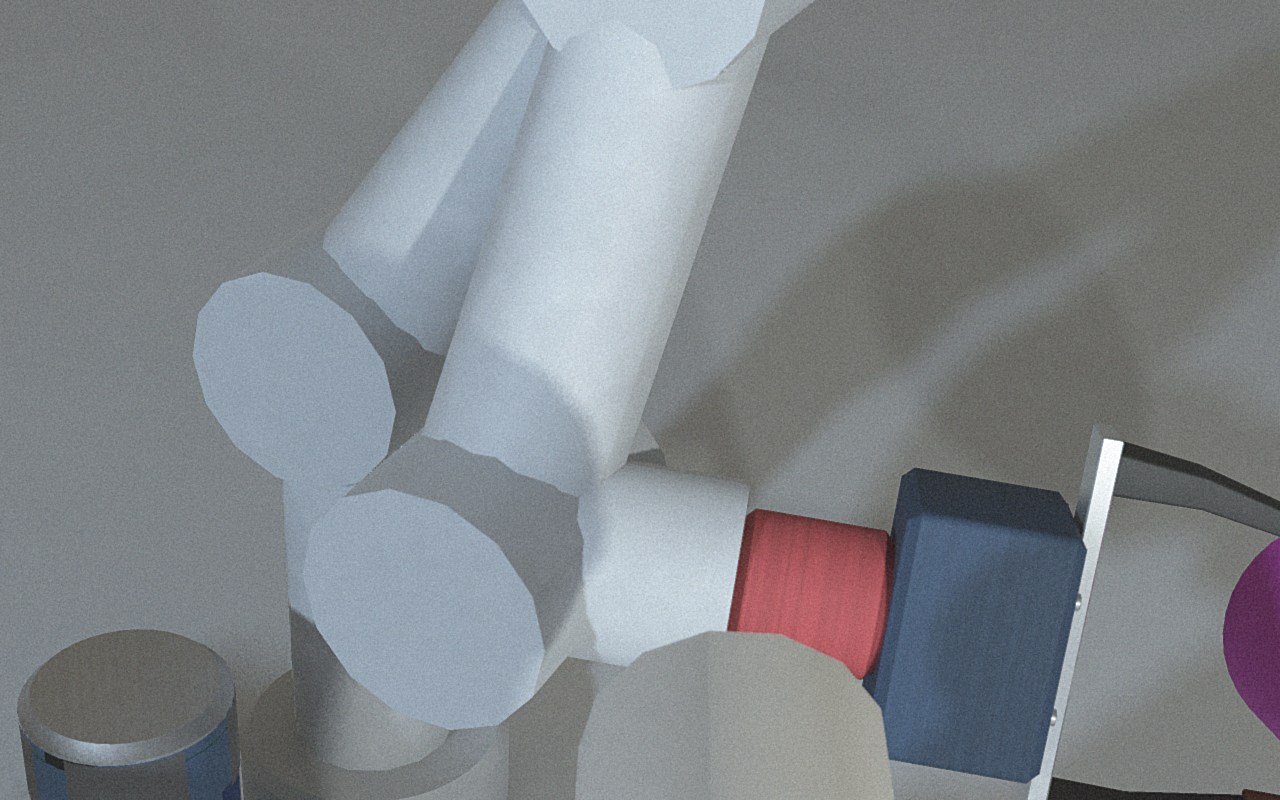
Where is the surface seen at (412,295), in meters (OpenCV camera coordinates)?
(-0.070, -0.032, 0.634)

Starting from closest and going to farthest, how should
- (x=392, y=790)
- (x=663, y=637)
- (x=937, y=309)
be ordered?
(x=663, y=637), (x=392, y=790), (x=937, y=309)

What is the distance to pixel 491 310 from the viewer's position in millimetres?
563

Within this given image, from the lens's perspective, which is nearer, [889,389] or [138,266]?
[889,389]

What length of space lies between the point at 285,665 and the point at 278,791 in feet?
0.40

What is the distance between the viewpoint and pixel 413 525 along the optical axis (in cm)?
54.8

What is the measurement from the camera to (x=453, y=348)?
22.68 inches

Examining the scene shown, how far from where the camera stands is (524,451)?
1.838 feet

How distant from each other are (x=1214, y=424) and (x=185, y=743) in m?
0.62

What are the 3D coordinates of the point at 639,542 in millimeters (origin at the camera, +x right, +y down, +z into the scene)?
(0, 39, 564)

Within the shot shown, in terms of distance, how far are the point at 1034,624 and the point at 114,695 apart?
0.28 meters

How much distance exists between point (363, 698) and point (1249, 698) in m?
0.30

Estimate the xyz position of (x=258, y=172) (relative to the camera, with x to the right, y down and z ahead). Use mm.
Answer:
(-238, -142, 1284)

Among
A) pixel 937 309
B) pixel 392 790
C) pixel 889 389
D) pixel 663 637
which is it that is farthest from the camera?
pixel 937 309

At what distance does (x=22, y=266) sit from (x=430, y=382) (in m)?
0.58

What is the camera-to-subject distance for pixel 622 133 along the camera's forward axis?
54.7cm

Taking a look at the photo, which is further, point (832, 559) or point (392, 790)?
point (392, 790)

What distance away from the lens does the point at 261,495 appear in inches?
37.86

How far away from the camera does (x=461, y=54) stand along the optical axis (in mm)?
608

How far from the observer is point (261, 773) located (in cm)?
74.1

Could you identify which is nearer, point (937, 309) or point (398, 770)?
point (398, 770)

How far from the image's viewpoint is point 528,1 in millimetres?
554

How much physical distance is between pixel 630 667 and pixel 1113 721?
0.49 m
